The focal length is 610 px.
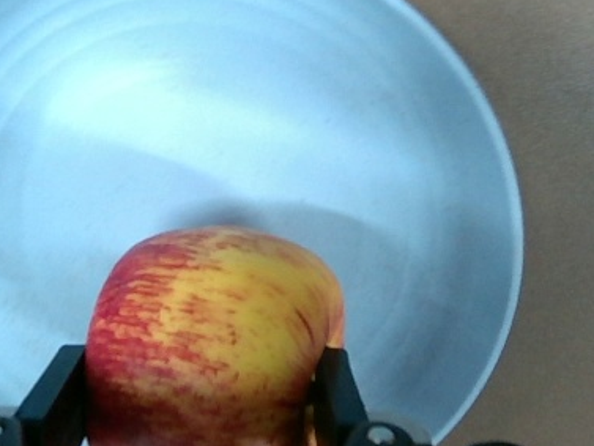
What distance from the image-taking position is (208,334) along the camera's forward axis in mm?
128

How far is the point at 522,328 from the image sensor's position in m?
0.23

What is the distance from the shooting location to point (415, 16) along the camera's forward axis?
0.532ft

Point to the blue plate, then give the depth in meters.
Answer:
(46, 133), 0.185 meters

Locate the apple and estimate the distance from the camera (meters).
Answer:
(211, 375), 0.126 meters

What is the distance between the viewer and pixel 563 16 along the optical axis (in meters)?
0.18

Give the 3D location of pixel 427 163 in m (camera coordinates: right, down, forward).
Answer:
(0.038, -0.018, 0.185)

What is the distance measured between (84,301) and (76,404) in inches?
2.74

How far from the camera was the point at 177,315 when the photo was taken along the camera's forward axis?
0.13 m

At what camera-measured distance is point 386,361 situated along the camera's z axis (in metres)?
0.21

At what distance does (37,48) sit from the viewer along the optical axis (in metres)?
0.17

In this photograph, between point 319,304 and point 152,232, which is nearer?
point 319,304

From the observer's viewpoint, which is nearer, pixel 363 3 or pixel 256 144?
pixel 363 3

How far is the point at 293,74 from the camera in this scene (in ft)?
0.59

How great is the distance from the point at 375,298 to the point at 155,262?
0.09m

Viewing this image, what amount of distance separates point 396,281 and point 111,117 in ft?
0.34

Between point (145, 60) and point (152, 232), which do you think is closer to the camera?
point (145, 60)

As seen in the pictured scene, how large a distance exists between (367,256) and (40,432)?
0.12 m

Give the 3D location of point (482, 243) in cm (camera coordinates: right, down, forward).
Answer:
(5.5, 0.6, 18.8)
